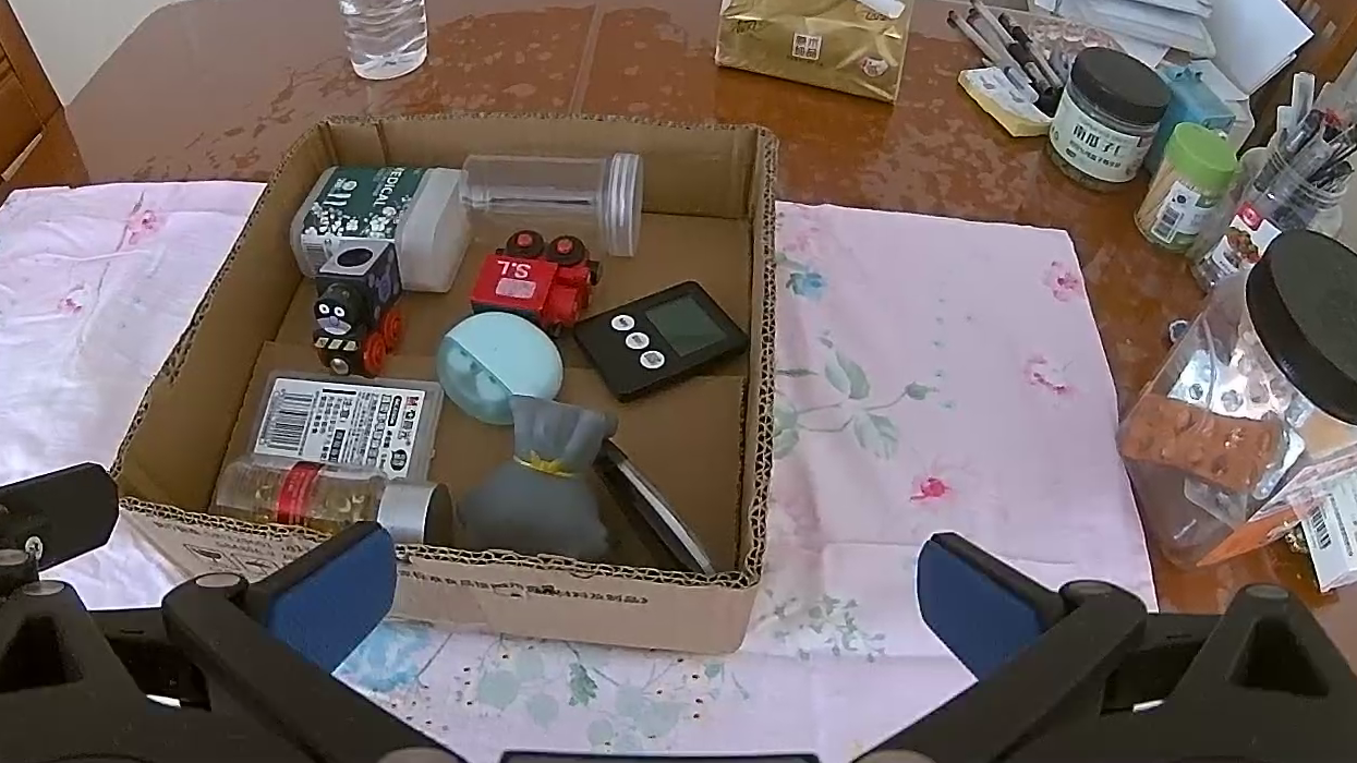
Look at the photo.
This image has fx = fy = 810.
### Using a camera-centered coordinate system with x right, y forward, z up, where is the big black-lidded jar, in cm?
(25.5, 27.2, -2.0)

### Tell me the coordinates of the partly hidden tape dispenser in the camera's frame of reference, where the axes are x right, y forward, z up, in cm.
(-0.3, 29.2, -5.7)

### From the gripper camera's point of view, where exactly is the black timer? Please answer with x, y, z in cm using the axes x right, y forward, z up.
(0.2, 36.9, 0.4)

### Hey, could you tell me where the gold tissue pack sits relative to the gripper camera? Give me x, y, z in cm, with the axes defined as x right, y forward, z up.
(10.5, 51.6, 21.1)

